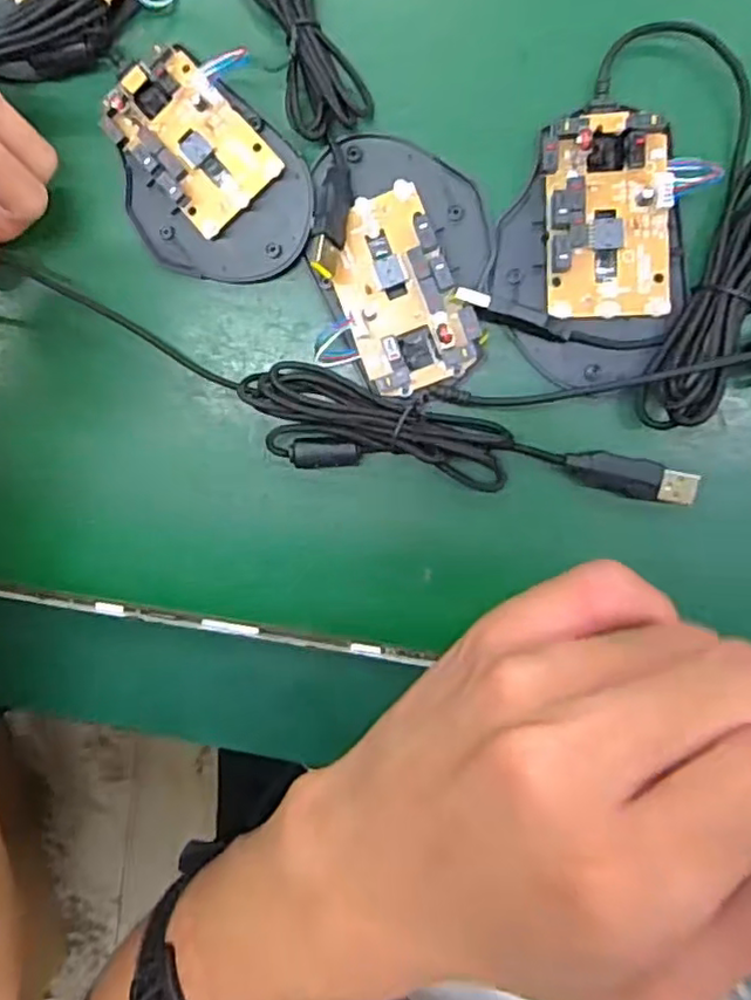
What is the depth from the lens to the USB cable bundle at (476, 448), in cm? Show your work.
Edge pixels: (240, 381), (688, 506)
Physical size across the line of sight ~ 18.5 cm
Size in pixels = sqrt((688 - 240)**2 + (506 - 381)**2) = 465 px
Focal length ~ 710 px
Depth = focal length * physical size / size in pixels = 710 * 18.5 / 465 = 28.2 cm
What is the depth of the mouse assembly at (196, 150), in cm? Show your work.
Edge pixels: (108, 93), (292, 266)
Physical size across the line of sight ~ 10.7 cm
Size in pixels = sqrt((292 - 108)**2 + (266 - 93)**2) = 253 px
Depth = focal length * physical size / size in pixels = 710 * 10.7 / 253 = 30.0 cm
